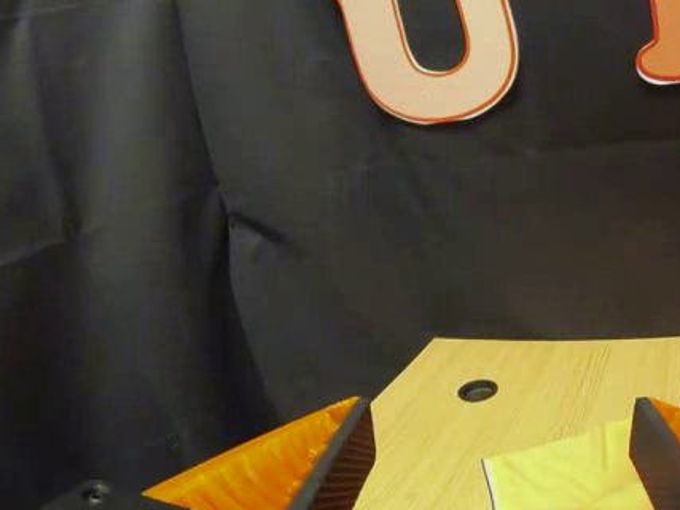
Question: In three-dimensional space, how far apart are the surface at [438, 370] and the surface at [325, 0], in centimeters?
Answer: 67.5cm

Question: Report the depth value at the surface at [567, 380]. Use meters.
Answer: 0.634m

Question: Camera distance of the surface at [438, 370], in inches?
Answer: 30.6in

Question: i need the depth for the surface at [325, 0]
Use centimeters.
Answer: 69.6cm

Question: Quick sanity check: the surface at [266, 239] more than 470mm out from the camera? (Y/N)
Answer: Y

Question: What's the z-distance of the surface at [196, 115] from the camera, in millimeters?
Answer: 984mm

